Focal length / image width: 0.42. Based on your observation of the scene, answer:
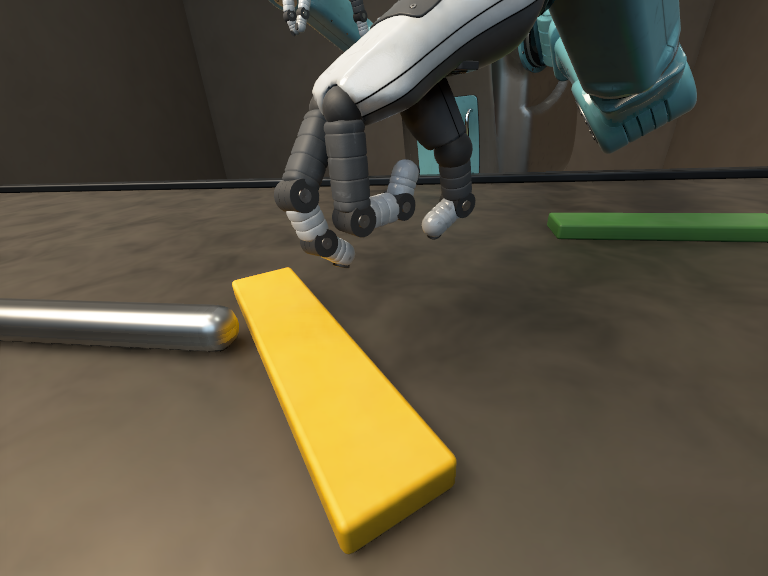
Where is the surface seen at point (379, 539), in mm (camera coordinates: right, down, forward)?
(-1, 81, 110)

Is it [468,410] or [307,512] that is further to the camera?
[468,410]

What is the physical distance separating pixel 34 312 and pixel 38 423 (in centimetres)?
8.1

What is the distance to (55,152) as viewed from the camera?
113.79 inches

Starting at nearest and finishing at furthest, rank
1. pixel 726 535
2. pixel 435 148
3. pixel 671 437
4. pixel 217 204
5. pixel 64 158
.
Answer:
pixel 726 535
pixel 671 437
pixel 435 148
pixel 217 204
pixel 64 158

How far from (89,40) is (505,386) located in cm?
468.8

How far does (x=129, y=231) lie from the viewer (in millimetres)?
433

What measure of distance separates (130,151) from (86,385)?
4.494 meters

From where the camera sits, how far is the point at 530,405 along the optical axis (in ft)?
0.512

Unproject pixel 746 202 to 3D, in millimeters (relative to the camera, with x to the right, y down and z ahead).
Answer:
(449, -106, 424)

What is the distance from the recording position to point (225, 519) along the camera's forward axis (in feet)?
0.387

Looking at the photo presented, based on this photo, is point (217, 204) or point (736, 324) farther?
point (217, 204)

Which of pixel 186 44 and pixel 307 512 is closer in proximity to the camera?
pixel 307 512

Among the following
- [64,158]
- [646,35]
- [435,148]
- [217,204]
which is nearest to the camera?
[435,148]

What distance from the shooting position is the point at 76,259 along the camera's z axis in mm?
352

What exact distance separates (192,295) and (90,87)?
4297 millimetres

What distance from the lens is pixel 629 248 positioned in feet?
1.025

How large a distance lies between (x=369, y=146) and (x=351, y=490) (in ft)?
16.810

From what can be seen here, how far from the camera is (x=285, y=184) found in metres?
0.158

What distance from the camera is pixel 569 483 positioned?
12.4 centimetres

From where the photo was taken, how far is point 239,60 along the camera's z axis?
451.9 cm

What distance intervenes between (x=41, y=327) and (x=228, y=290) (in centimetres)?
10.8

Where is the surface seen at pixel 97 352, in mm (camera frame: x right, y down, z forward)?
(-173, 39, 207)
